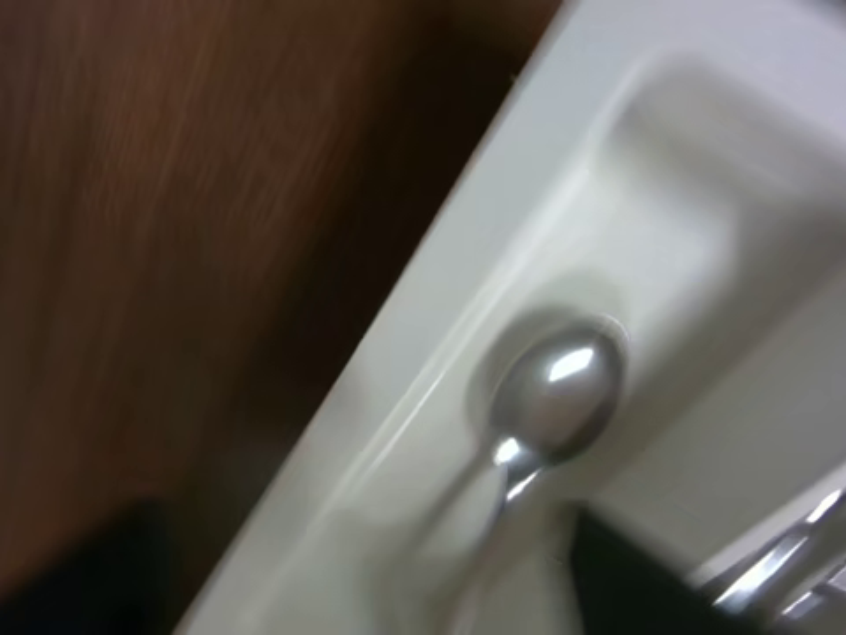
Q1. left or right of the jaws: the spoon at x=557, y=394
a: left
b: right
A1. b

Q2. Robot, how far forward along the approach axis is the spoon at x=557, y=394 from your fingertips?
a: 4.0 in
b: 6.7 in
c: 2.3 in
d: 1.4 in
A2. a

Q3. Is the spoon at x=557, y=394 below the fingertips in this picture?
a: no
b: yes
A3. a

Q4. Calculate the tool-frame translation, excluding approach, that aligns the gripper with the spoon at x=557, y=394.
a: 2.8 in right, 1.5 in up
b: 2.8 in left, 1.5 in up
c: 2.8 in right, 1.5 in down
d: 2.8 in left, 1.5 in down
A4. c

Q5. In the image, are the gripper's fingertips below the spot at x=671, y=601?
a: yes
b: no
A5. b

